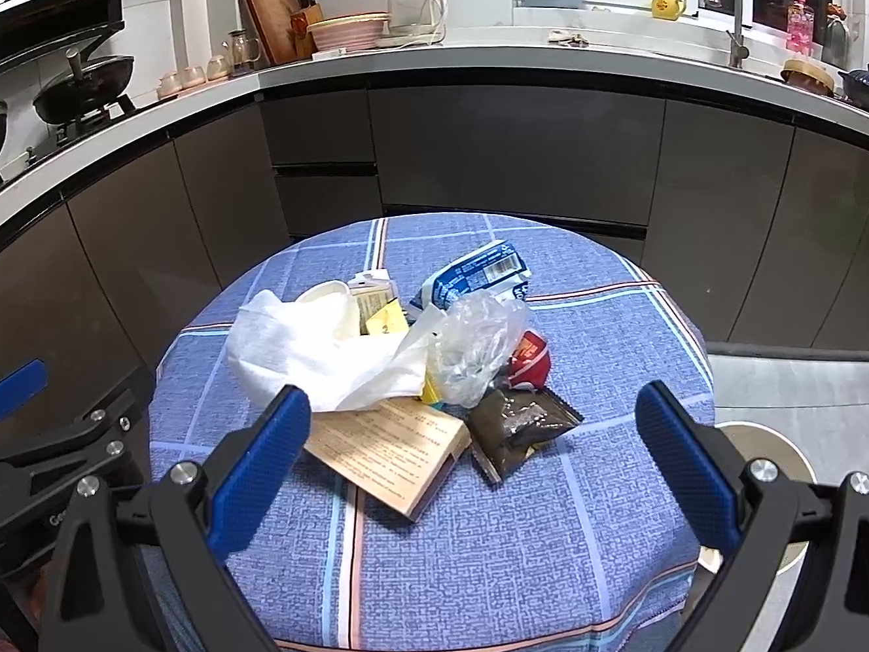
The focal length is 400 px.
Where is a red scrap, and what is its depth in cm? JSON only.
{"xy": [531, 361], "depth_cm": 27.9}
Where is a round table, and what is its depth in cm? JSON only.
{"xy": [604, 347], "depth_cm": 36.1}
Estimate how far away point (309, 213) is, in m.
1.12
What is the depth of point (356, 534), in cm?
21.7
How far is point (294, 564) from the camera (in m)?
0.19
